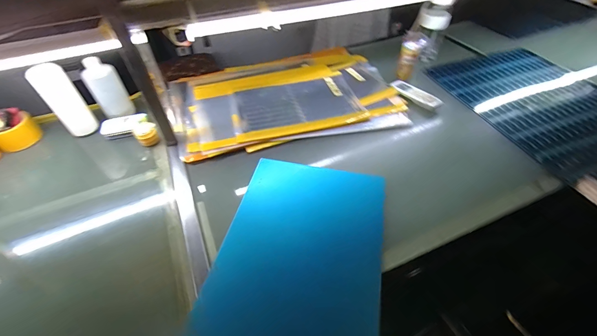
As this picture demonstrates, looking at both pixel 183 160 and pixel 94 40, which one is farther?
pixel 183 160

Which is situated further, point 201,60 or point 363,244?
point 201,60

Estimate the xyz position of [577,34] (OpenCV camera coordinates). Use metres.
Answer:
(1.296, -0.623, 1.331)

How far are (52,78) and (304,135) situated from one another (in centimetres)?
60.0

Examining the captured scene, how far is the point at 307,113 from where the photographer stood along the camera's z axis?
2.651 feet

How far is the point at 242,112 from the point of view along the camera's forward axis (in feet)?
2.627

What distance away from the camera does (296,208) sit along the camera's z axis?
2.083 feet

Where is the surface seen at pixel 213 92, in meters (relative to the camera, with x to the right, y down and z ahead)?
(-0.255, -0.226, 0.858)

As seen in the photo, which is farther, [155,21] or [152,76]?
[152,76]

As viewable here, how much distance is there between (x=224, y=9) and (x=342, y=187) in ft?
1.463

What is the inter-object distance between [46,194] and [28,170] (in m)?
0.069

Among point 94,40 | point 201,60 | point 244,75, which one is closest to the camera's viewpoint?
point 94,40

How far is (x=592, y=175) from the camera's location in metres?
0.630

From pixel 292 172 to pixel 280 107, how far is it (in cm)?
23.7

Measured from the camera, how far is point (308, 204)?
63.6 cm

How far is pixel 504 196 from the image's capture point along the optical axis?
61.8 cm

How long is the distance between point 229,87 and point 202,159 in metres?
0.293

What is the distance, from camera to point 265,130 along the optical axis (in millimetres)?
732

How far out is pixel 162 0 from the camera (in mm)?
550

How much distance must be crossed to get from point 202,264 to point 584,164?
33.59 inches

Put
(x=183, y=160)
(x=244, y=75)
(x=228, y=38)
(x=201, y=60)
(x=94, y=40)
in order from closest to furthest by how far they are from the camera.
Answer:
(x=94, y=40)
(x=183, y=160)
(x=244, y=75)
(x=201, y=60)
(x=228, y=38)

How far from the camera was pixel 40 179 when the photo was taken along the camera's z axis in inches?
27.91

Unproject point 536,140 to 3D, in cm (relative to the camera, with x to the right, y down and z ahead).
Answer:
(59.4, -6.8, 71.6)
